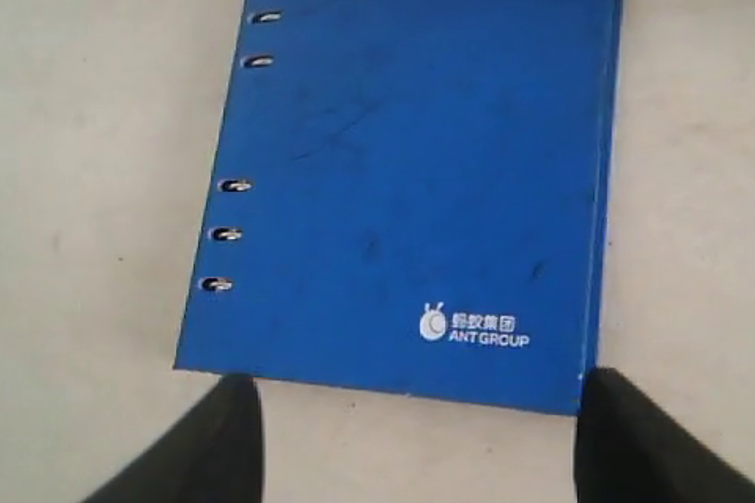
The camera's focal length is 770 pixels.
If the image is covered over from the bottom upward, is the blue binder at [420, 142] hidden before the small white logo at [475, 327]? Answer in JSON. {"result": "no"}
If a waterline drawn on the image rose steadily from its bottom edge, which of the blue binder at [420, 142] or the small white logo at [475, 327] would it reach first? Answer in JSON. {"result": "the small white logo"}
